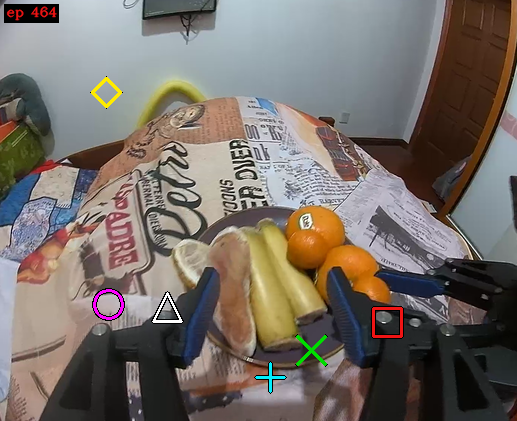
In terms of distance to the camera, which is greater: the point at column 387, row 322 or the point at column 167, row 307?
point at column 167, row 307
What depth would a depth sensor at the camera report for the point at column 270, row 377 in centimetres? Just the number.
16.0
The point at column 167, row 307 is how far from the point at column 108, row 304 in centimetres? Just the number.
6.5
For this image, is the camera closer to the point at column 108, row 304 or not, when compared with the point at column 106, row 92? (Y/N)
Y
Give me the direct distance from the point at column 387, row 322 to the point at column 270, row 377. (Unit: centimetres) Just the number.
14.3
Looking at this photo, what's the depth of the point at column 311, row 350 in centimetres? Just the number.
17.2
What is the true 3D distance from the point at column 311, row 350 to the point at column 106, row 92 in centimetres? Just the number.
150.1
